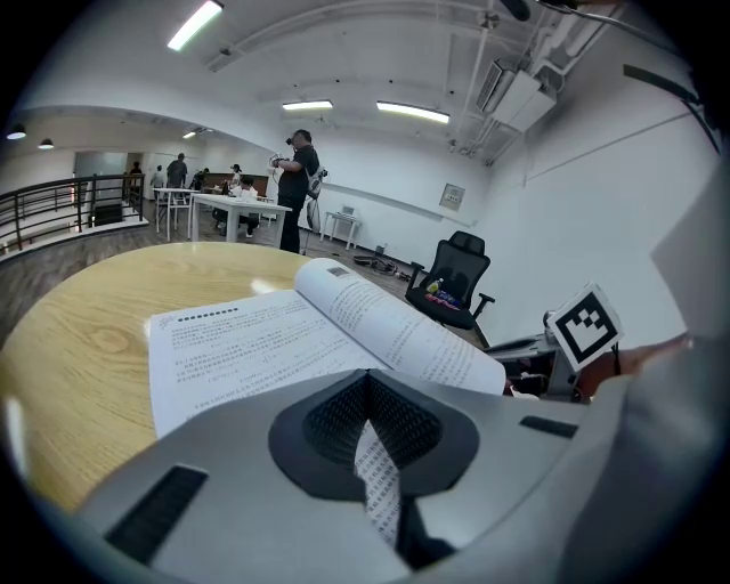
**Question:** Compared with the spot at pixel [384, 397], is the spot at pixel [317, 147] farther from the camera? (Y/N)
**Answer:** Y.

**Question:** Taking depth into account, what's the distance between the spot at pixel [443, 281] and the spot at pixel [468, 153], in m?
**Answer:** 3.66 m.

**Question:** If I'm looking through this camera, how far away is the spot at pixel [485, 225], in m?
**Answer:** 2.90 m.

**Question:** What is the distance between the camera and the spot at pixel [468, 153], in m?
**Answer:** 2.94 m.

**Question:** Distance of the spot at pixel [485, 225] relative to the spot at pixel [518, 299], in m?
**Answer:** 2.16 m.

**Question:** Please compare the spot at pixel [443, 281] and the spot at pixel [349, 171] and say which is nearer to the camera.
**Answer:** The spot at pixel [443, 281].

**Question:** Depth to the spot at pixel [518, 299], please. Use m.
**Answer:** 1.42 m.

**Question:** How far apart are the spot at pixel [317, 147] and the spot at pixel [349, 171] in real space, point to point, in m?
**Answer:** 1.22 m.

